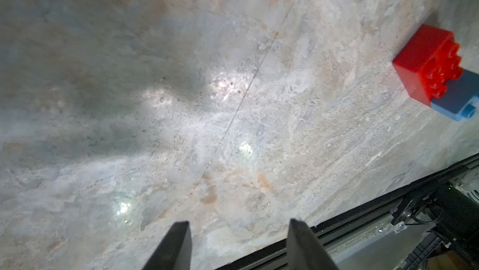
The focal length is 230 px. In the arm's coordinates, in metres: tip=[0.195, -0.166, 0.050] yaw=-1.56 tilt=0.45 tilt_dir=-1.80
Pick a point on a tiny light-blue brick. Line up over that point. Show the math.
Tiny light-blue brick: pixel (470, 89)
Spot straight below the gripper: (204, 156)
Error right in the image ≈ 0.191 m
Error up in the image ≈ 0.013 m
Image right, in the arm's axes = (cos(yaw), sin(yaw)) = (cos(-1.56), sin(-1.56)) = (0.011, -1.000)
Image up, in the arm's axes = (-sin(yaw), cos(yaw)) = (1.000, 0.011)
Move = error right × image right + error up × image up = 0.191 × (0.011, -1.000) + 0.013 × (1.000, 0.011) = (0.015, -0.191) m
Target = tip + move = (0.195, -0.166) + (0.015, -0.191) = (0.210, -0.357) m
Distance to move = √(0.015² + (-0.191)²) = 0.192 m
Lined up to begin with (within 0.02 m)? 0.192 ≥ 0.02, so no
